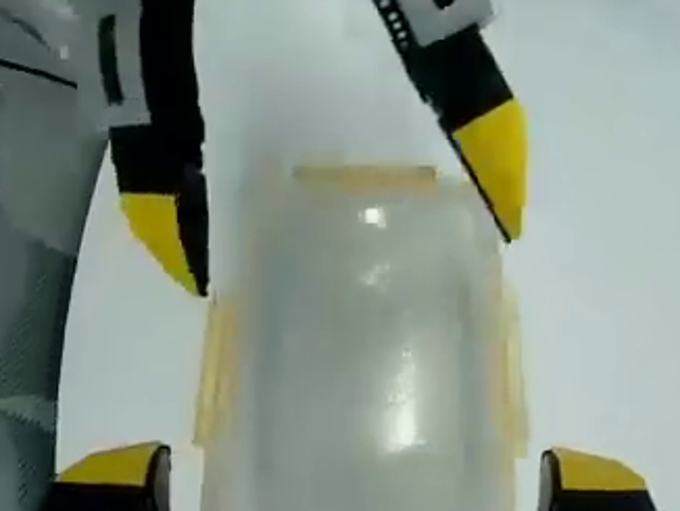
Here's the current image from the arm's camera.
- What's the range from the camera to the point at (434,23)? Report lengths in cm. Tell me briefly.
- The point at (434,23) has a depth from the camera of 10 centimetres.
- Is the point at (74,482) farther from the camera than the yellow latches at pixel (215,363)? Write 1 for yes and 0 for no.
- 0
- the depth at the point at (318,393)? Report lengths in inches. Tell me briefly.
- The estimated depth of the point at (318,393) from the camera is 9 inches.
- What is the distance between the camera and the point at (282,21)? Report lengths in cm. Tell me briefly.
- The camera is separated from the point at (282,21) by 39 centimetres.
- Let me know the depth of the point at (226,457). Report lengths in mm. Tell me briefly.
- Looking through the camera, the point at (226,457) is about 209 millimetres away.
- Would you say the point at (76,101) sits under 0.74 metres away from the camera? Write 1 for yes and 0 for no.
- 1
